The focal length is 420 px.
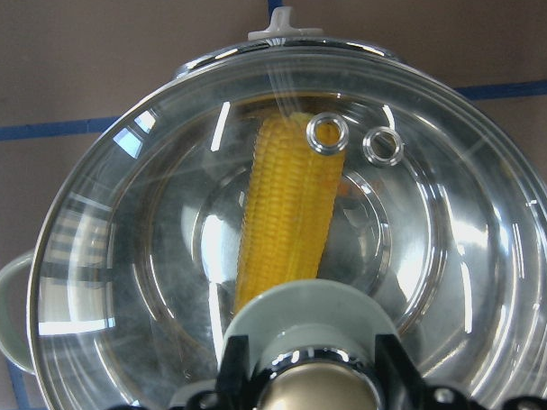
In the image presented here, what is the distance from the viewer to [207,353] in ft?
0.864

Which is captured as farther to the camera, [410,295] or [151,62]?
[151,62]

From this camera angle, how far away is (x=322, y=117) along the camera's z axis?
0.205 meters

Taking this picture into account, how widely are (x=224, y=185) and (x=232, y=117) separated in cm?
7.2

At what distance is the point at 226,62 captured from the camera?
0.176 meters

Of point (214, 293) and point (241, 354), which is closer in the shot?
point (241, 354)

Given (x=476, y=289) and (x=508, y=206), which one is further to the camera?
(x=476, y=289)

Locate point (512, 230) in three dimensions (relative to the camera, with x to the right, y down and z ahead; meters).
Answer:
(0.114, 0.012, 0.195)

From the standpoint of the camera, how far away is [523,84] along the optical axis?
0.296m

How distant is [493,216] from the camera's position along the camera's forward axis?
0.202 meters

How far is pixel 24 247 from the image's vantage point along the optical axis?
32.5cm

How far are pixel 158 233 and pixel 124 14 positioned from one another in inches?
6.04

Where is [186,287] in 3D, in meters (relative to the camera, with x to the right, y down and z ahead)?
(-0.055, 0.053, 0.269)

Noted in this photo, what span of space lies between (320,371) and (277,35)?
5.66 inches

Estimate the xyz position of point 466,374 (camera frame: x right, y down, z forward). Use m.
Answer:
(0.103, 0.091, 0.220)

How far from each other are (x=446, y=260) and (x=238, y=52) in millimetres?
170

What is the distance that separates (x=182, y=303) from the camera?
266 mm

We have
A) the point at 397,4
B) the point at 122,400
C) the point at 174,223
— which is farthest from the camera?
the point at 397,4

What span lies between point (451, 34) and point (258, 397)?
27.2cm

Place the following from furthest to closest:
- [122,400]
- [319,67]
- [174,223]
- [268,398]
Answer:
[174,223]
[122,400]
[319,67]
[268,398]

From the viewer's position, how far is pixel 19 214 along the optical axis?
1.041 ft

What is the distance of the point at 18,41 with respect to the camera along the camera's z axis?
28.8 centimetres

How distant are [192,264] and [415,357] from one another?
0.491 feet
